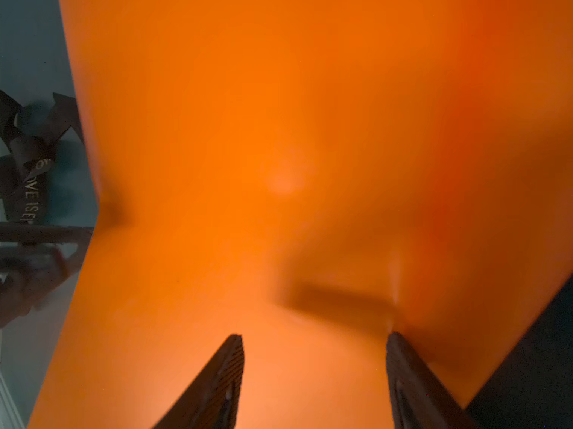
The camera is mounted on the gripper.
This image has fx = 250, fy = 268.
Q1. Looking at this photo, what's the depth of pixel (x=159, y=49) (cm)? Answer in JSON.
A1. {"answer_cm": 12.1}

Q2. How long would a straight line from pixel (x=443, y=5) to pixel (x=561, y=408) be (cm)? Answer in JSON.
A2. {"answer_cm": 11.7}

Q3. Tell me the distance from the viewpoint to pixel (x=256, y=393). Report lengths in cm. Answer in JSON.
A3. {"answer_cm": 12.1}

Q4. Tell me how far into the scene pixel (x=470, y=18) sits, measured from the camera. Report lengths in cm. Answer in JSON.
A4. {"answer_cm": 6.5}

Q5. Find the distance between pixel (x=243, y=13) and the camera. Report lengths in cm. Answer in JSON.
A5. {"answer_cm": 9.7}

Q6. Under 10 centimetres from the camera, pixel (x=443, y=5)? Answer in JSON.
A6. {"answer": true}

